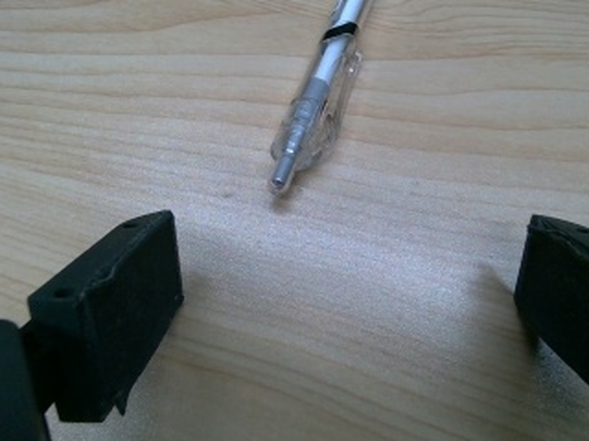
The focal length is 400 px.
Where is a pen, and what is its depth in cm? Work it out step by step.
Location: (308, 133)
Opposite edges: (300, 87), (344, 106)
Apparent size = √((344 - 300)² + (106 - 87)²) = 48 px
Actual size ≈ 1.4 cm
Depth = focal length × actual size / apparent size = 400 × 1.4 / 48 = 11.7 cm
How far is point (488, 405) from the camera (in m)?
0.088
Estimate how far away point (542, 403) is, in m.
0.089
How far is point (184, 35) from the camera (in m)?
0.141
